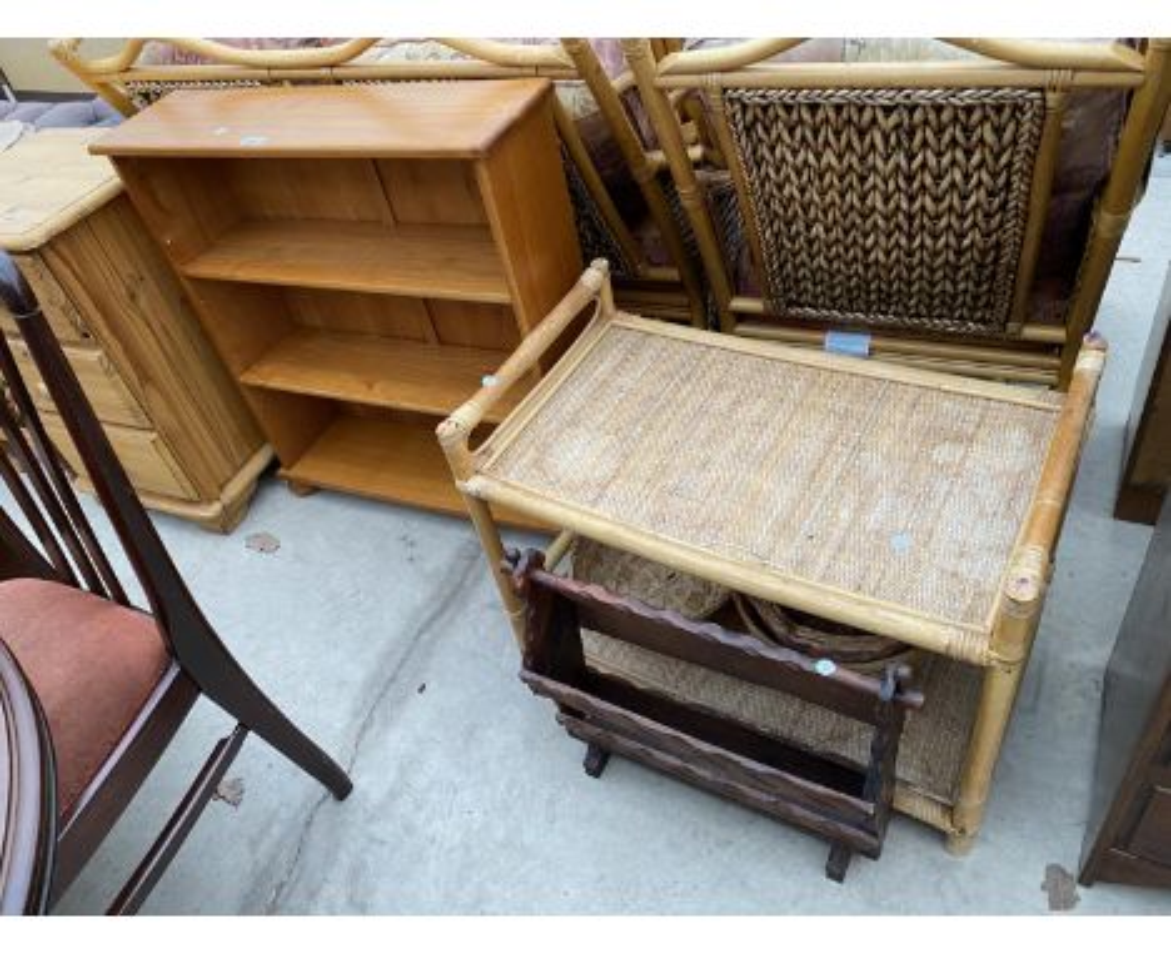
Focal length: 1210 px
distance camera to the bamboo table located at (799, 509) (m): 1.38
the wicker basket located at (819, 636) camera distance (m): 1.60
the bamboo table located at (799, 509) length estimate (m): 0.70
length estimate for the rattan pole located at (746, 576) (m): 0.58
